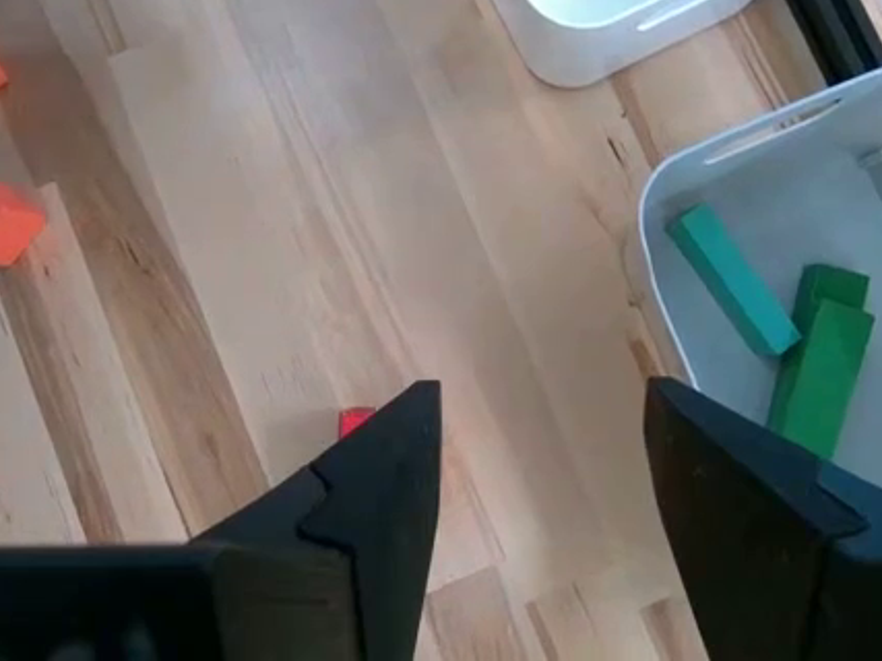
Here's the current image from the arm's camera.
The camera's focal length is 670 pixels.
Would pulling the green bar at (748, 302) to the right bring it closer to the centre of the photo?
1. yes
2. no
2
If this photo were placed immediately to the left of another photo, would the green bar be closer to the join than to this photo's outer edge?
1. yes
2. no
1
